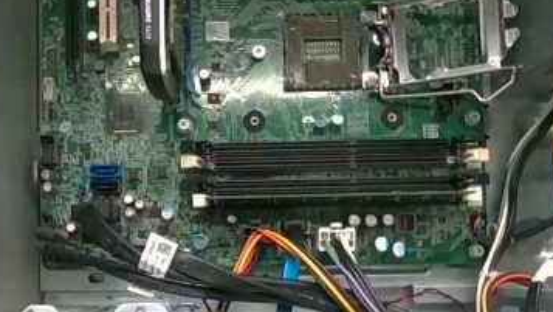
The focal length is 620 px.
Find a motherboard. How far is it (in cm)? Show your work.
Location: (326, 70)
Edges: (39, 65), (498, 65)
Apparent size = 498 - 39 = 459 px
True size ≈ 24.3 cm
Depth = focal length · true size / apparent size = 620 · 24.3 / 459 = 32.8 cm
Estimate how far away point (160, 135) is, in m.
0.34
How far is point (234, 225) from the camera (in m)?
0.34
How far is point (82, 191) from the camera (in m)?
0.34
